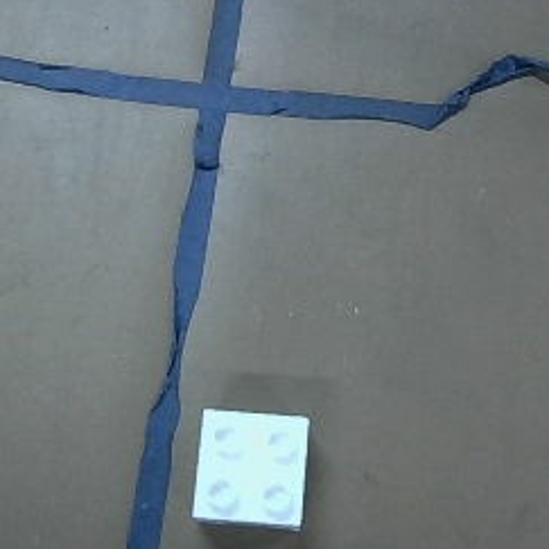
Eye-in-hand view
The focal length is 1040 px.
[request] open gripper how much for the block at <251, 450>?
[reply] 3.0 cm
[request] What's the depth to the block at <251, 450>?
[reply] Estimated at 30.5 cm.
